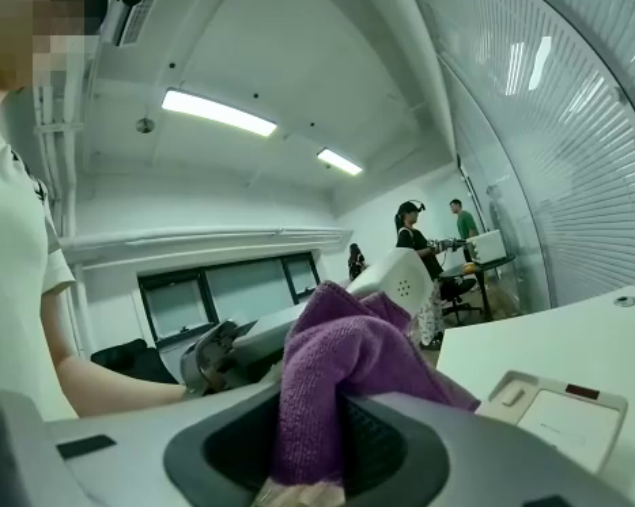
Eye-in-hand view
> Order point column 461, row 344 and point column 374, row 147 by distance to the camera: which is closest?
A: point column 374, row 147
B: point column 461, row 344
B
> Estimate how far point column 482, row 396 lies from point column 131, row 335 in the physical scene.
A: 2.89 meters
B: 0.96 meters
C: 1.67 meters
A
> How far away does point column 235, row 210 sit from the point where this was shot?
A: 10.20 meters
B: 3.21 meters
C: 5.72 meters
B
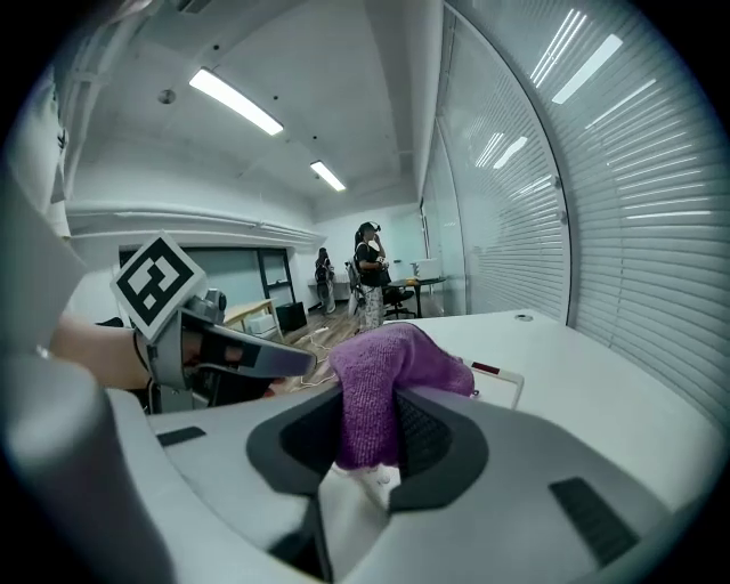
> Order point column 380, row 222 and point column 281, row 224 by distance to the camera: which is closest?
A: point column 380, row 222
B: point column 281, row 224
B
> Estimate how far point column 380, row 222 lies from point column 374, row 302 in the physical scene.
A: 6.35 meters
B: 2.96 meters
B
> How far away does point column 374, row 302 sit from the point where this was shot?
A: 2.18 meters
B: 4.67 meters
A
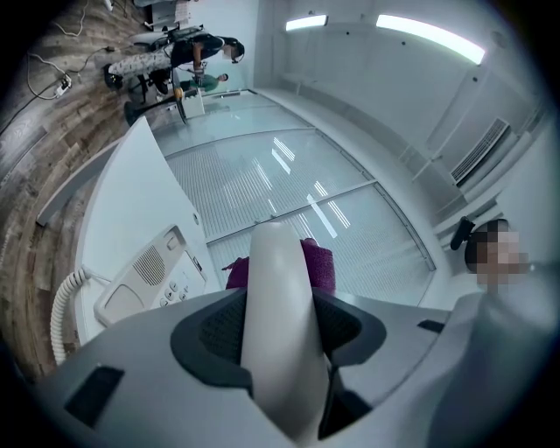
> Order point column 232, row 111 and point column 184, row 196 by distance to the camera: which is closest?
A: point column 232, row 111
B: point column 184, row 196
B
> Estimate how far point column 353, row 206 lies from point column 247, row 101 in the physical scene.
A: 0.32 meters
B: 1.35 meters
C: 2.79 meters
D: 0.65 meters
C
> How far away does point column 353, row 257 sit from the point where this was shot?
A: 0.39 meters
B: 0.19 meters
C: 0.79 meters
C
